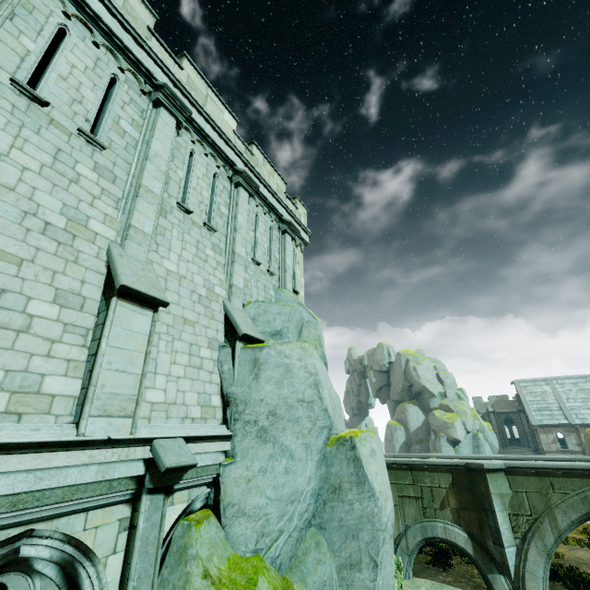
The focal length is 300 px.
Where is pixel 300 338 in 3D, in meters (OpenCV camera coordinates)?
(0.17, 1.49, 10.04)

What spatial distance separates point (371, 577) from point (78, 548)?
18.1 feet

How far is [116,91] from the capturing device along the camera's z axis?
6.82 metres

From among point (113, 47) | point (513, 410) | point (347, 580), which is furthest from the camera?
point (513, 410)

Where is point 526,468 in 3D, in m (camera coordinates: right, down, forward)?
(10.17, 7.62, 12.94)

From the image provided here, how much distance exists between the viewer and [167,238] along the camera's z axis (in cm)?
707

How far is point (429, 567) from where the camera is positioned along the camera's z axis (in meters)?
14.7

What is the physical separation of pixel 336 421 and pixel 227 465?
3606 millimetres

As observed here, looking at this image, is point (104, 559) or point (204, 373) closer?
point (104, 559)

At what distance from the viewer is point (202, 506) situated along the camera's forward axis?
621 cm

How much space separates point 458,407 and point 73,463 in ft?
154

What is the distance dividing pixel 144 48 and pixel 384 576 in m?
13.6

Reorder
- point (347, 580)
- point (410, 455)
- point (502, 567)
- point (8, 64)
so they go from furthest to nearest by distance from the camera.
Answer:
point (410, 455) → point (502, 567) → point (347, 580) → point (8, 64)

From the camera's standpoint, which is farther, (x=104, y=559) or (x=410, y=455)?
(x=410, y=455)

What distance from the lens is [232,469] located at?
6.27 m

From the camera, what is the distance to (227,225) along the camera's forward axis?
9.45 meters

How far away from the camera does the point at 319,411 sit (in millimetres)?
7434

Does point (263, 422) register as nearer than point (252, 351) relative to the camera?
Yes

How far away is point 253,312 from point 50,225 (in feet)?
17.2

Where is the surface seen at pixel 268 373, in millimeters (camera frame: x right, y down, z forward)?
(-643, 1930, 7223)

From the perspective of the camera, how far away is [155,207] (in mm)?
6730

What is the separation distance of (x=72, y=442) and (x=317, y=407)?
5.04m

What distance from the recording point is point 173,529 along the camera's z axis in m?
5.38
